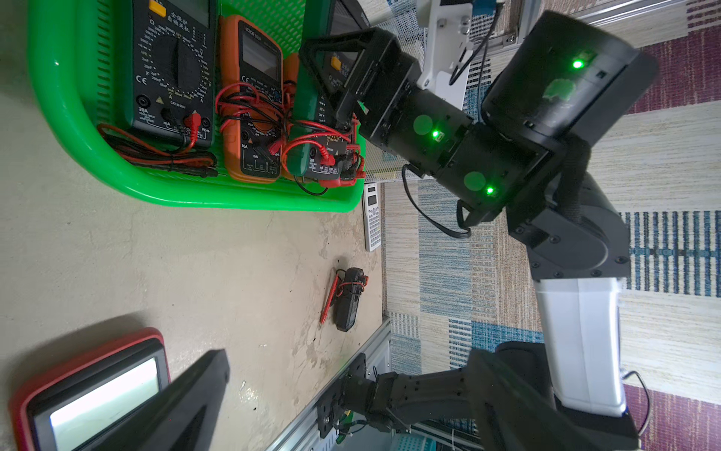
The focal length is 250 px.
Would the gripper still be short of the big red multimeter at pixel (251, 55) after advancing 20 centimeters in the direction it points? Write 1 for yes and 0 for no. 1
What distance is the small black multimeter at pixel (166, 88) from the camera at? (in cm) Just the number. 22.6
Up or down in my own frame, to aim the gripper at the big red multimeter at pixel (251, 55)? up
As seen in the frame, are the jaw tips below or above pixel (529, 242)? below
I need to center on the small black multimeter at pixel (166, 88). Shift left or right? left
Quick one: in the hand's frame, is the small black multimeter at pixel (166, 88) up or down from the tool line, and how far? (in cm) 8.4 up
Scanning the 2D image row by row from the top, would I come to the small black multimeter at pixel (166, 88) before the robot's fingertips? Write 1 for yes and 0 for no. 1
